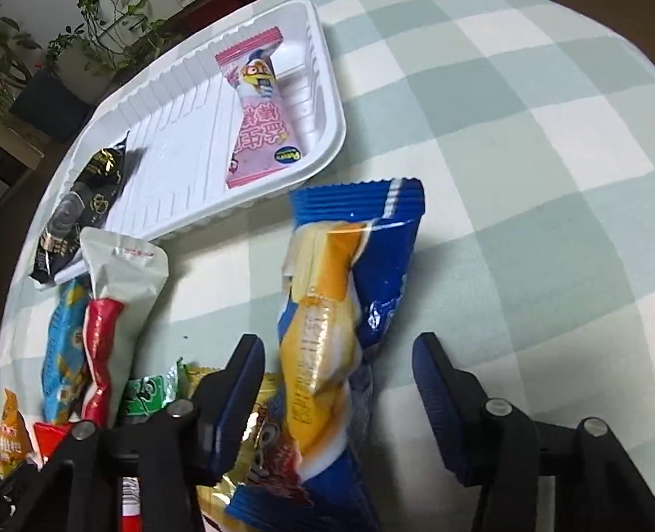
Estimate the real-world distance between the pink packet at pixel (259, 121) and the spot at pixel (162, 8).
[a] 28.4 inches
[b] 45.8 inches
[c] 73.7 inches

[c] 73.7 inches

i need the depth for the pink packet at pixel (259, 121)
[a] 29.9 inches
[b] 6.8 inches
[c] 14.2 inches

[b] 6.8 inches

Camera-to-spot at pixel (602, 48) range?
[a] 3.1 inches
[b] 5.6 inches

[b] 5.6 inches

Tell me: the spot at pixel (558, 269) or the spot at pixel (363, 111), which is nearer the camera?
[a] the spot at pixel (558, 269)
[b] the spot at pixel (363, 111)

[a] the spot at pixel (558, 269)

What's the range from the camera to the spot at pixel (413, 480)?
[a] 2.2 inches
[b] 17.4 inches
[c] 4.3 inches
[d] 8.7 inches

[c] 4.3 inches

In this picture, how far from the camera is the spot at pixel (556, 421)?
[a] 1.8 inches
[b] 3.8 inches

[b] 3.8 inches

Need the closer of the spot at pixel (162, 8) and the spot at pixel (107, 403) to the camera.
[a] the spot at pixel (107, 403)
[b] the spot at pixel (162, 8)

[a] the spot at pixel (107, 403)

